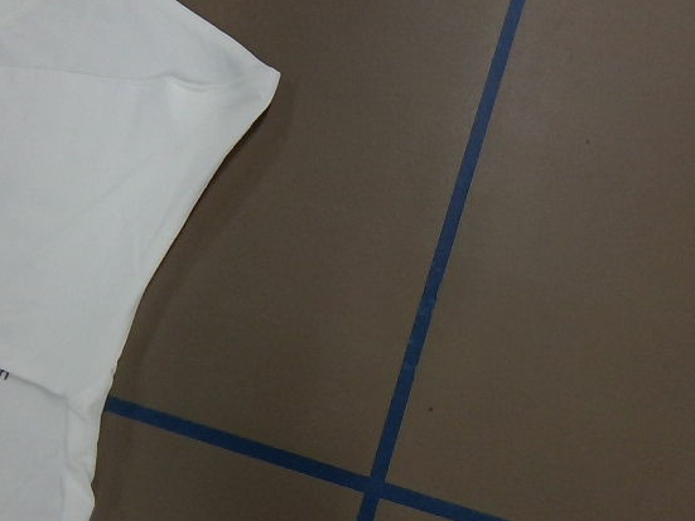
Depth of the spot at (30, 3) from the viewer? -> about 42 cm
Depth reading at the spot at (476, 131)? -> about 41 cm
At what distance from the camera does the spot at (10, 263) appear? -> about 38 cm
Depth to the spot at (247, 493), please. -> about 36 cm
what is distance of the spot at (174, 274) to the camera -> about 39 cm
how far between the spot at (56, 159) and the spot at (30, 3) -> about 12 cm
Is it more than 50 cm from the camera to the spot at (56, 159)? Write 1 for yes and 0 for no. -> 0
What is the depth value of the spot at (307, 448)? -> about 37 cm
